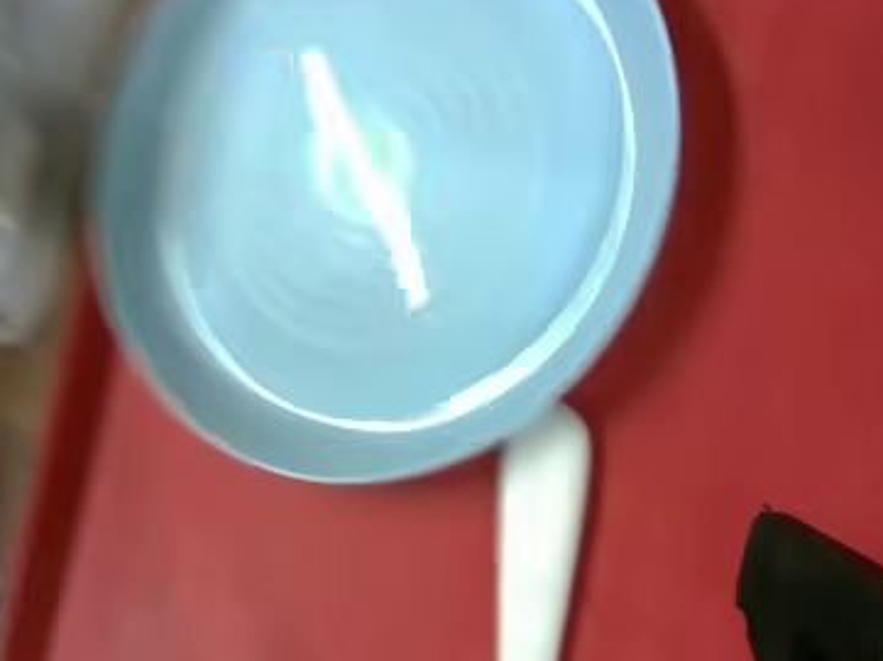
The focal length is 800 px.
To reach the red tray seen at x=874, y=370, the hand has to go right.
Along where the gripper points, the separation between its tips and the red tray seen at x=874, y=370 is 8.1cm.
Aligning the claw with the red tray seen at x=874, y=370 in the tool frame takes 11.6cm to the right and 2.7cm down.
